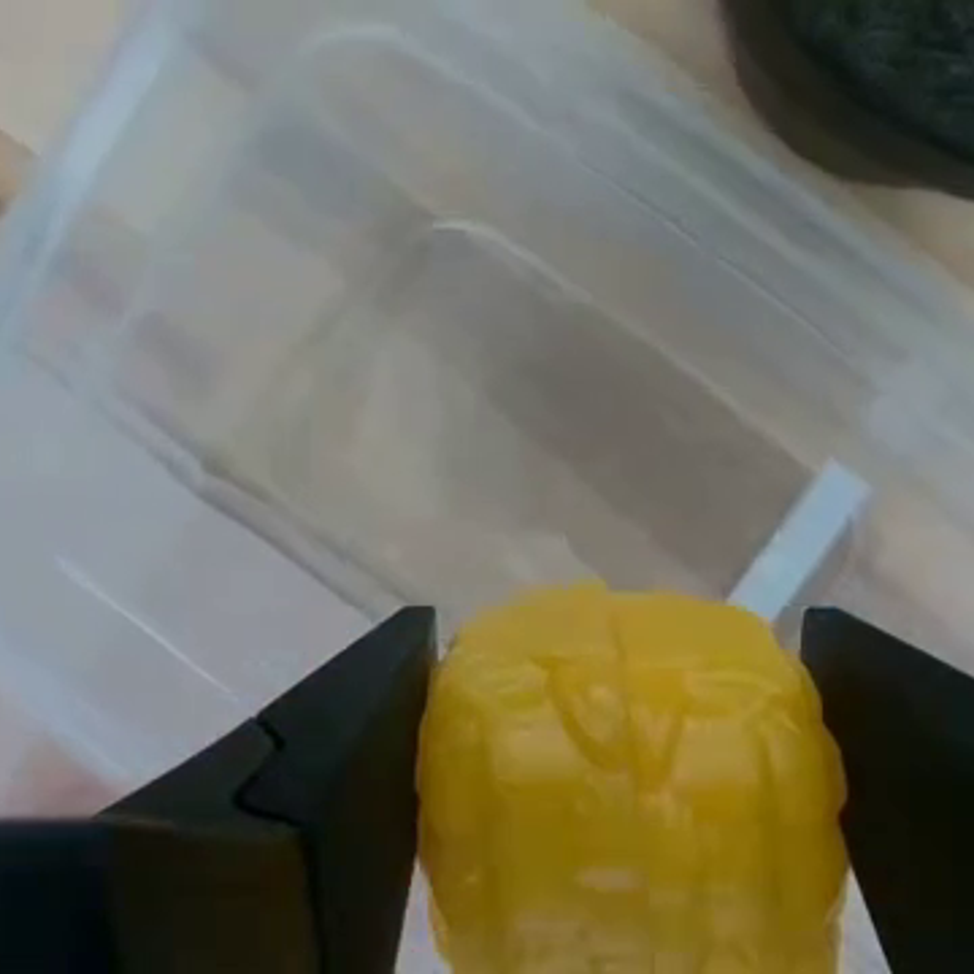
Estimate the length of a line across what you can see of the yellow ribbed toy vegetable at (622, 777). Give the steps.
Real size ≈ 4.2 cm
Edges: (418, 777), (845, 777)
Apparent size = 845 − 418 = 427 px
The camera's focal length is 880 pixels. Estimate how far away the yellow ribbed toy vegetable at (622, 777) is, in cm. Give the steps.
Depth = focal length × real size ÷ apparent size = 880 × 4.2 ÷ 427 = 8.7 cm
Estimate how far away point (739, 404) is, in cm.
20.1
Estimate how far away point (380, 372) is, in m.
0.205
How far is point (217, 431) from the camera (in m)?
0.209
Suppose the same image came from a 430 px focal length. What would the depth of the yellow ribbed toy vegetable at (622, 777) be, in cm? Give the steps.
Depth = focal length × real size ÷ apparent size = 430 × 4.2 ÷ 427 = 4.2 cm
